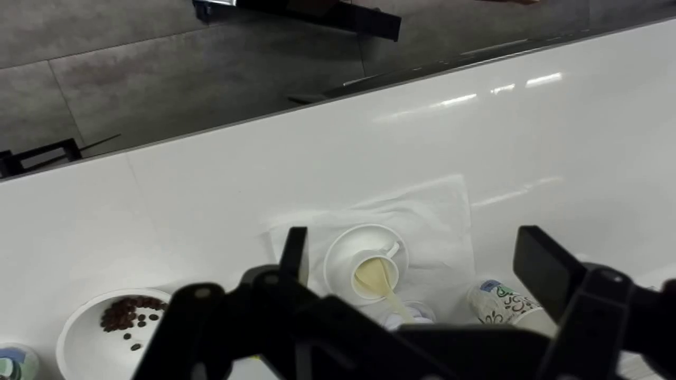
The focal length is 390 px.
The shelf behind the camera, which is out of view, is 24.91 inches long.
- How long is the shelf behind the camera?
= 24.91 inches
- what's the gap in depth from the saucer at (340, 251) to the point at (360, 54)
Answer in millimeters.
= 757
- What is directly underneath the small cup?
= The small cup is sitting on a white saucer.
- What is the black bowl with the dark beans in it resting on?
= The bowl is white; it's on the counter.
- How far from the camera would you say the napkin at (441, 226) is? Answer in millimeters.
= 546
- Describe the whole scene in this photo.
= A robot's black gripper reaches over a glossy white counter seen from above. On the counter are a cup on a saucer, a bowl holding some dark beans, a thin white sheet and a patterned container. A grey tiled floor can be seen past the counter's edge.
